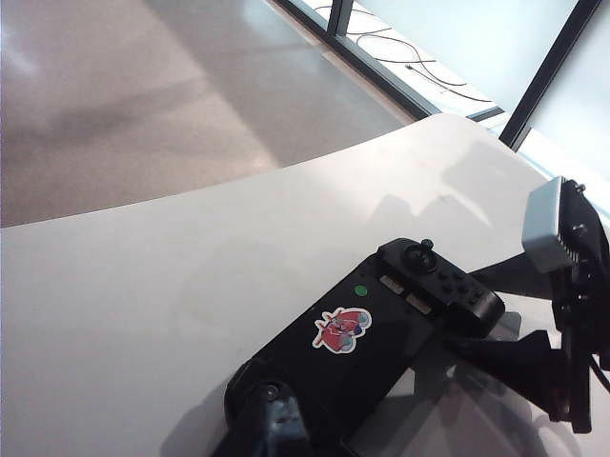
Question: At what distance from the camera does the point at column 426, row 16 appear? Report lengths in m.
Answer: ~1.71 m

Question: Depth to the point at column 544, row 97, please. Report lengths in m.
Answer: ~1.40 m

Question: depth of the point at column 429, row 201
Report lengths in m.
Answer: ~0.47 m

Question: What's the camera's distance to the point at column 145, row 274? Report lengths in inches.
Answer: ~14 in

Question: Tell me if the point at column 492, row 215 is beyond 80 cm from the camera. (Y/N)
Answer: N

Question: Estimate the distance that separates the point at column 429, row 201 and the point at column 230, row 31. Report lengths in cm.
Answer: ~200 cm

